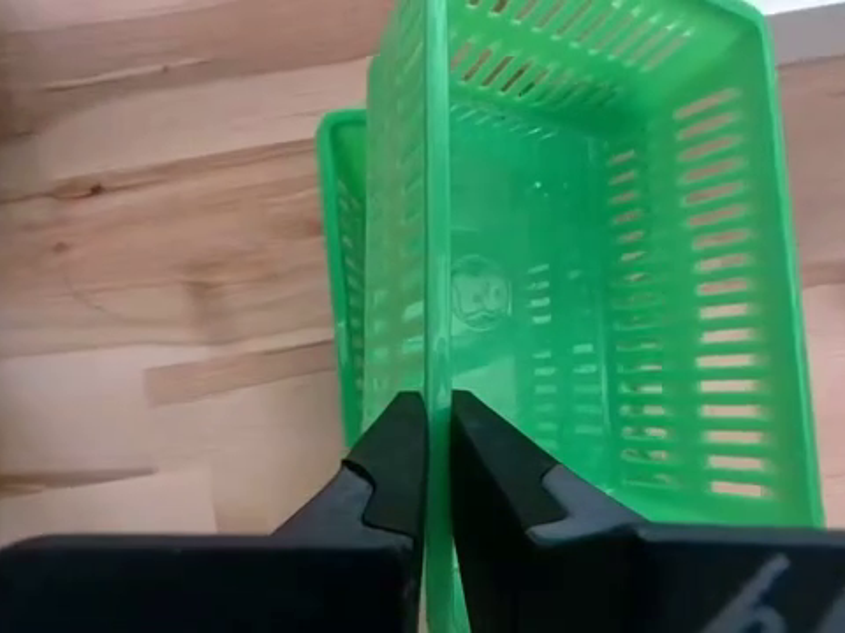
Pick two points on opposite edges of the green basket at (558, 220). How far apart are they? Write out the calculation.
Physical size ≈ 14.3 cm
Edges: (336, 324), (794, 276)
Apparent size = √((794 − 336)² + (324 − 276)²) = 461 px
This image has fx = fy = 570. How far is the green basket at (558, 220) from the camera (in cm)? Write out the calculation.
Distance = focal length × physical size ÷ apparent size = 570 × 14.3 ÷ 461 = 17.7 cm
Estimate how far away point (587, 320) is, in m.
0.192
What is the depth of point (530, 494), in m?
0.066
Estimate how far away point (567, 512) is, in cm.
6.2
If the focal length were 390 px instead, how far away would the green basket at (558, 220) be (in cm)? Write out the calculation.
Distance = focal length × physical size ÷ apparent size = 390 × 14.3 ÷ 461 = 12.1 cm
